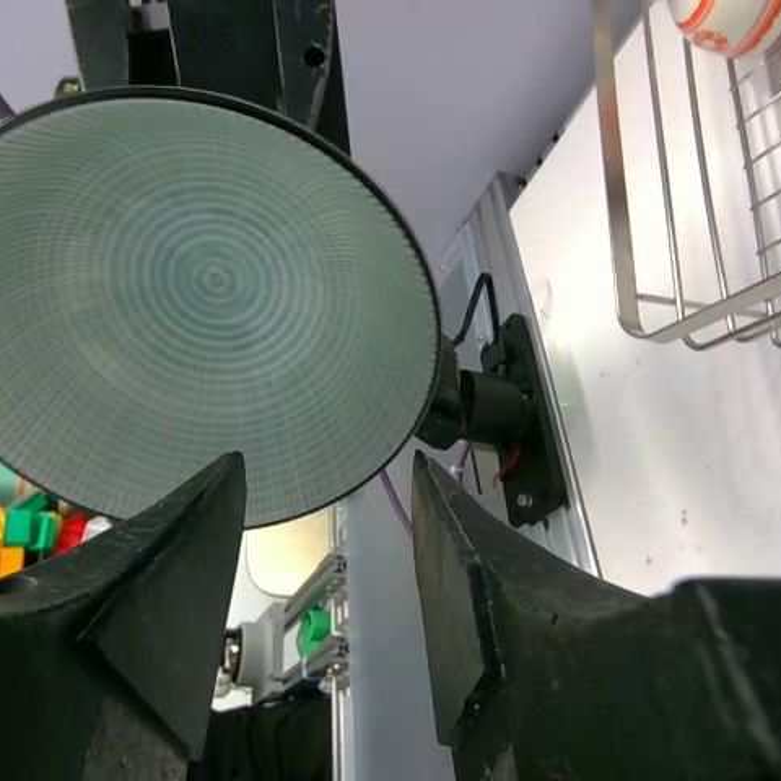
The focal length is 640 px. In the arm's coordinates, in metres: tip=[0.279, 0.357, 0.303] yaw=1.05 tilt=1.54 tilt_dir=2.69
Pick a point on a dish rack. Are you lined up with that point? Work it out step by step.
Dish rack: at (754, 137)
Where the gripper would land, going straight down: right of the image
Gap right in the image ≈ -0.002 m
Gap up in the image ≈ 0.291 m
Image right, in the arm's axes = (cos(yaw), sin(yaw)) = (cos(1.05), sin(1.05)) = (0.498, 0.867)
Image up, in the arm's axes = (-sin(yaw), cos(yaw)) = (-0.867, 0.498)
Move = gap right · image right + gap up · image up = -0.002 · (0.498, 0.867) + 0.291 · (-0.867, 0.498) = (-0.253, 0.143) m
New position = tip + move = (0.279, 0.357) + (-0.253, 0.143) = (0.026, 0.500) m
Length of the move = √((-0.253)² + 0.143²) = 0.291 m
Lined up (within 0.02 m)? 0.291 ≥ 0.02, so no
